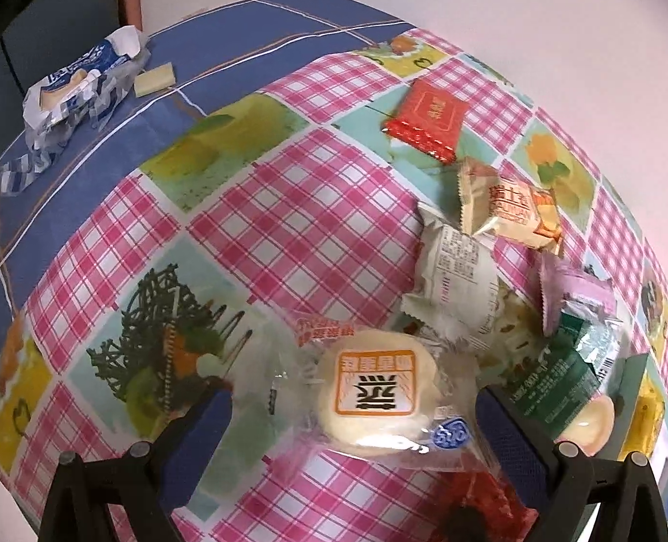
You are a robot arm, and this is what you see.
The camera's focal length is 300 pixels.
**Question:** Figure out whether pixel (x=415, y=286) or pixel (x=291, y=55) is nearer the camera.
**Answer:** Pixel (x=415, y=286).

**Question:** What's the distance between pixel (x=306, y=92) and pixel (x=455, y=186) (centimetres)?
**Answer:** About 14.3 cm.

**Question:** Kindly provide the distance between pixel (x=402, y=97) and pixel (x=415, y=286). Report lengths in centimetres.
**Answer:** About 18.9 cm.

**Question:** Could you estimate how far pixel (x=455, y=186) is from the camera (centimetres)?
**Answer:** About 20.4 cm.

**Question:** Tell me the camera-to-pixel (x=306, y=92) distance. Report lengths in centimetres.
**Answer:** About 21.5 cm.

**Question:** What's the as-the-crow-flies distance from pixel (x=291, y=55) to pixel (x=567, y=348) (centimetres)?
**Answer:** About 33.1 cm.

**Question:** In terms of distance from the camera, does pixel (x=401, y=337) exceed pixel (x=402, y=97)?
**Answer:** No.

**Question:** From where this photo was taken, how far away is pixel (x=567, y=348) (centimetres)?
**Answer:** About 11.8 cm.

